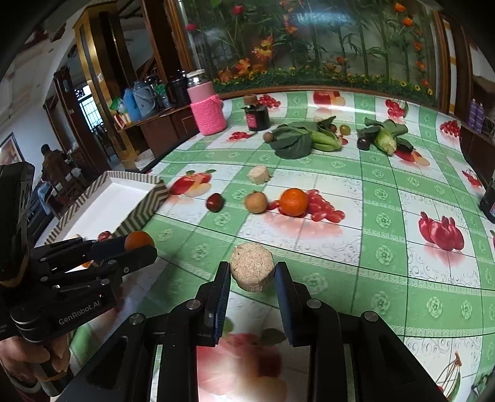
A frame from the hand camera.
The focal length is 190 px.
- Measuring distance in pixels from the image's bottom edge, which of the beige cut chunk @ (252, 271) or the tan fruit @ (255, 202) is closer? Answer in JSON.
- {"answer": "the beige cut chunk"}
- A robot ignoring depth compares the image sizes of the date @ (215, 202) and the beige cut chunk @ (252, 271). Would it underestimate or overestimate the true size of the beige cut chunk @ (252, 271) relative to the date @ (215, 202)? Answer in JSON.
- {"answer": "overestimate"}
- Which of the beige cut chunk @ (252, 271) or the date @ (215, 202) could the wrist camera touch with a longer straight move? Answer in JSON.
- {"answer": "the date"}
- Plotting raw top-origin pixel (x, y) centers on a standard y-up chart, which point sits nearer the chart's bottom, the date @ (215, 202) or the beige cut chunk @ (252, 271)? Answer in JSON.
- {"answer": "the date"}
